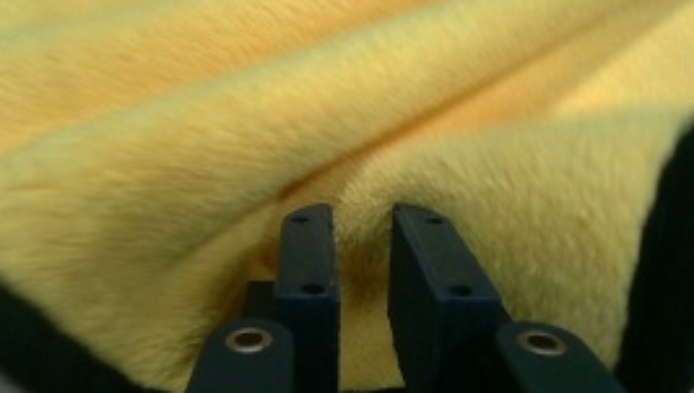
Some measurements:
Question: From the camera, how far is the ridge at x=484, y=188 (centimeters)? It may not be in the frame, in which case answer "NOT_FOUND".
Answer: Judging by eye, the ridge at x=484, y=188 is 11.2 cm from the camera.

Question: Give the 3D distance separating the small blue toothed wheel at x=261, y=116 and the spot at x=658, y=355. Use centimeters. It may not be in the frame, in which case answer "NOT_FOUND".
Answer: NOT_FOUND

